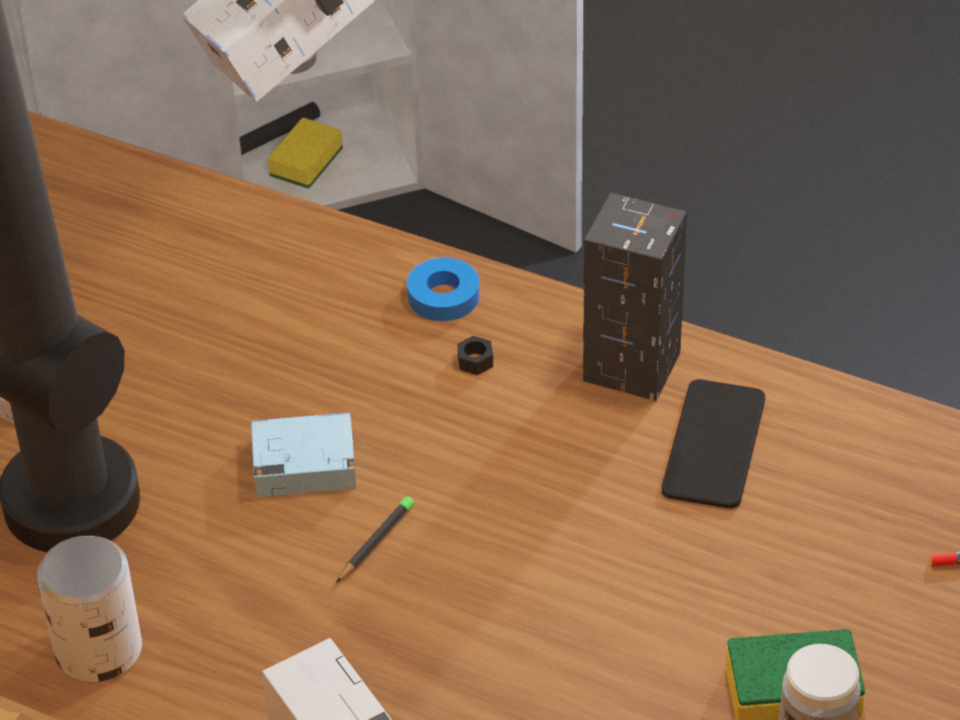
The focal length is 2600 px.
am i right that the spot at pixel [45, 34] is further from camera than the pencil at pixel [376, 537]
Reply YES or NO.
YES
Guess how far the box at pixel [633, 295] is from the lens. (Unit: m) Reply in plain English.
The distance between the lens and the box at pixel [633, 295] is 2.32 m.
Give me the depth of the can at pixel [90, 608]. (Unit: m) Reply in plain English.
The estimated depth of the can at pixel [90, 608] from the camera is 2.11 m.
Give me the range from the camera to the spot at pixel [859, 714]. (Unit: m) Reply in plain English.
Measured from the camera, the spot at pixel [859, 714] is 2.13 m away.
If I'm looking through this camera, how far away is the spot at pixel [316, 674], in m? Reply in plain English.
The depth at the spot at pixel [316, 674] is 2.09 m.
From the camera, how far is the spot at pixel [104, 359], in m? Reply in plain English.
The photo places the spot at pixel [104, 359] at a depth of 2.18 m.
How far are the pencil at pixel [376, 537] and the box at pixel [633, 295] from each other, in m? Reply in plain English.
The Euclidean distance from the pencil at pixel [376, 537] to the box at pixel [633, 295] measures 0.31 m.
